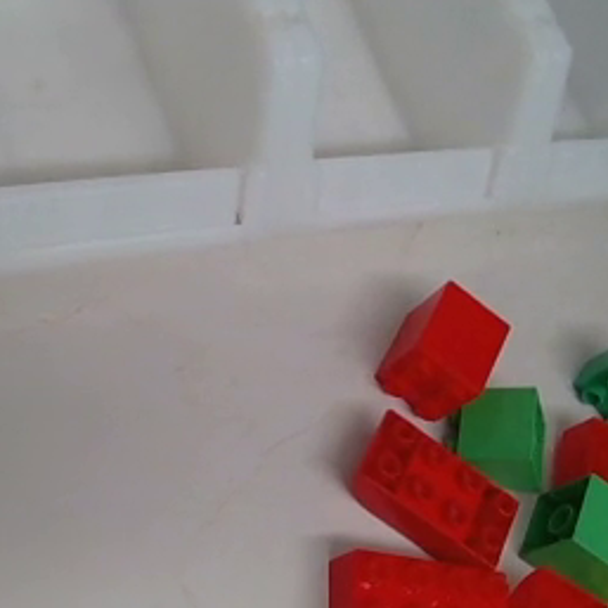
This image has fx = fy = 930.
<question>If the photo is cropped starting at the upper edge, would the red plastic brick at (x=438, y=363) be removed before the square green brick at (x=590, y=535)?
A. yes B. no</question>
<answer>A</answer>
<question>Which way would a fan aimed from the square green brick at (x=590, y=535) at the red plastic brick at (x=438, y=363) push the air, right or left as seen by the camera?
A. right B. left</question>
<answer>B</answer>
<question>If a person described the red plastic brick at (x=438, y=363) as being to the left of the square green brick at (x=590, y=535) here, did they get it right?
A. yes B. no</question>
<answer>A</answer>
